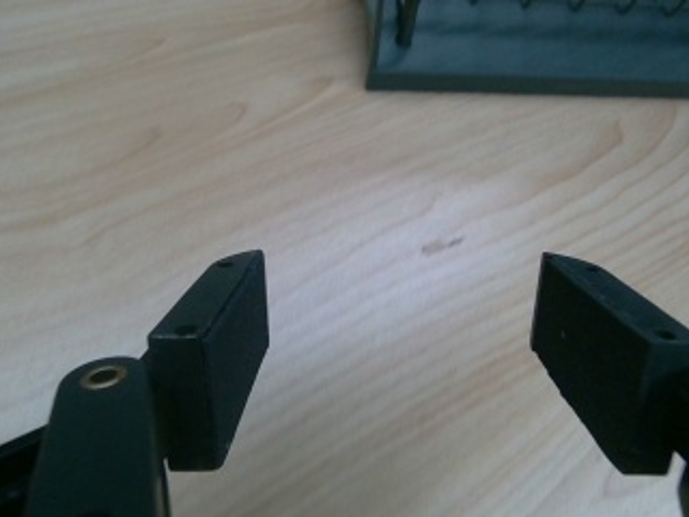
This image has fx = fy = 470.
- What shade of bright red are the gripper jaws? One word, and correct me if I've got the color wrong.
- Black
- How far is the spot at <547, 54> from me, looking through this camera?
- 25.5 cm
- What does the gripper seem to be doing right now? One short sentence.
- It's held open over the table with nothing between its jaws, so no specific task is clear.
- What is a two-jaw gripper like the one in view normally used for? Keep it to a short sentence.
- It's used to grasp and hold objects so they can be picked up and moved.
